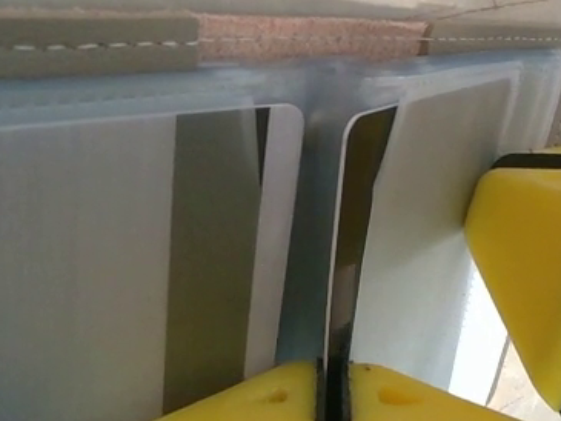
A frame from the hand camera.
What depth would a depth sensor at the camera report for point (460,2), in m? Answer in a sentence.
Its depth is about 0.101 m.

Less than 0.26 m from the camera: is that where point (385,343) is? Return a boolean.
True

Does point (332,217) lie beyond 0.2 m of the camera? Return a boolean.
False

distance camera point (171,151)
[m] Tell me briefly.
Estimated at 0.066 m.

